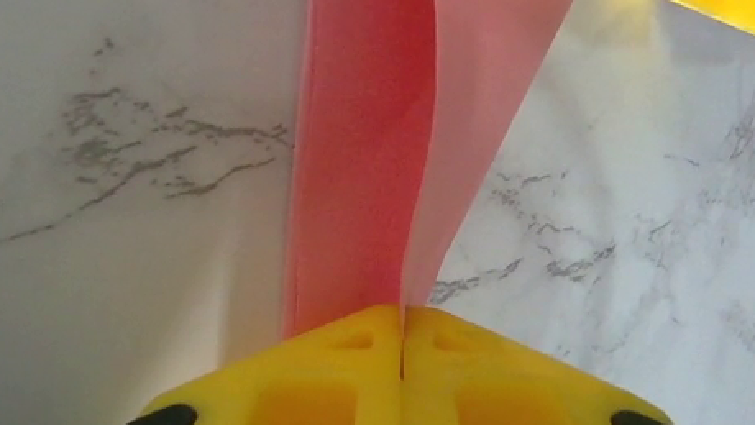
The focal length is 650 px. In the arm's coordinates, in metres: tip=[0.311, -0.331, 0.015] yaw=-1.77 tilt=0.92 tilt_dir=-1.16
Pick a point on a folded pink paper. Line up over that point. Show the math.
Folded pink paper: at (416, 46)
Where the gripper would land: (381, 334)
Offset right in the image: about 0.001 m
Offset up in the image: about 0.043 m
Image right, in the arm's axes = (cos(yaw), sin(yaw)) = (cos(-1.77), sin(-1.77)) = (-0.198, -0.980)
Image up, in the arm's axes = (-sin(yaw), cos(yaw)) = (0.980, -0.198)
Move = offset right * image right + offset up * image up = 0.001 * (-0.198, -0.980) + 0.043 * (0.980, -0.198) = (0.042, -0.009) m
Goal = tip + move = (0.311, -0.331) + (0.042, -0.009) = (0.353, -0.340) m
Distance to move = sqrt(0.042^2 + (-0.009)^2) = 0.043 m
Lined up already (within 0.02 m)? 0.043 >= 0.02, so no
